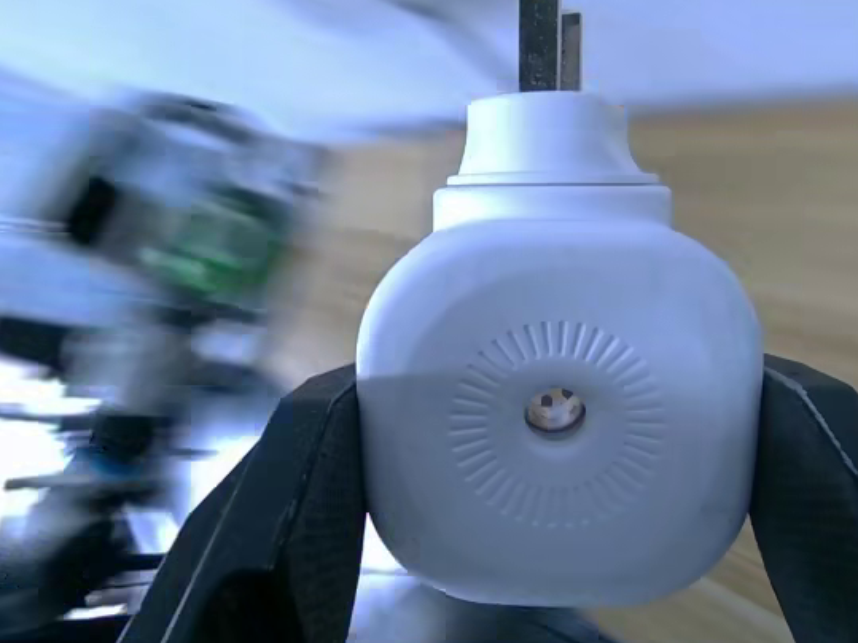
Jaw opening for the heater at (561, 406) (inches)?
2.0 inches
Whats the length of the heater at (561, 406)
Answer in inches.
3.5 inches
